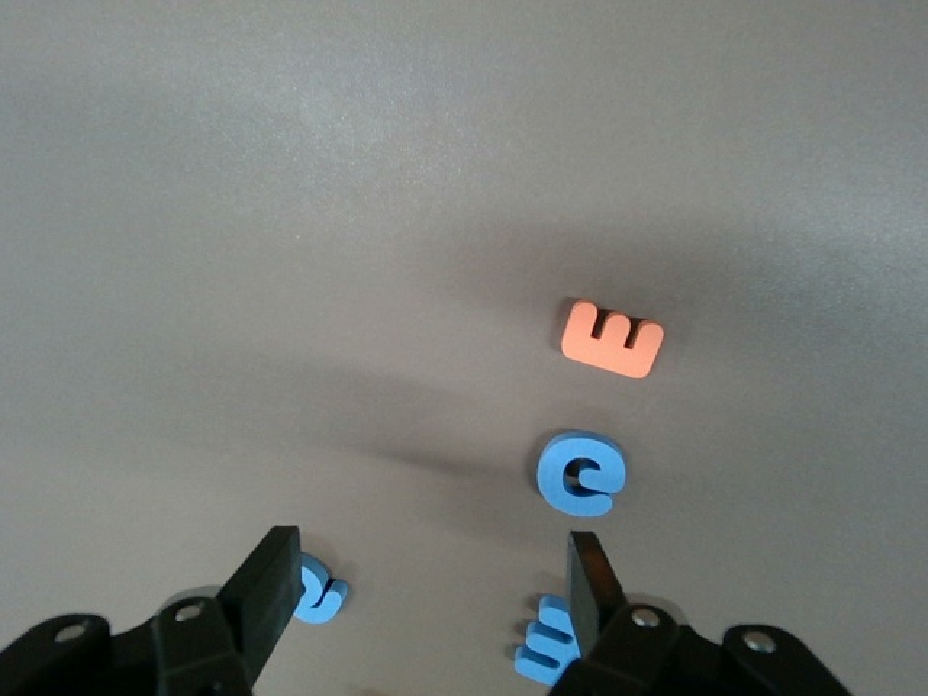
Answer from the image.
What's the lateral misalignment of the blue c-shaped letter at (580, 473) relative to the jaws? 5.2 centimeters right
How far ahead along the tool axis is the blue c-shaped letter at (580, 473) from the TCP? 4.4 centimeters
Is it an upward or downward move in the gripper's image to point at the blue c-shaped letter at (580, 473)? up
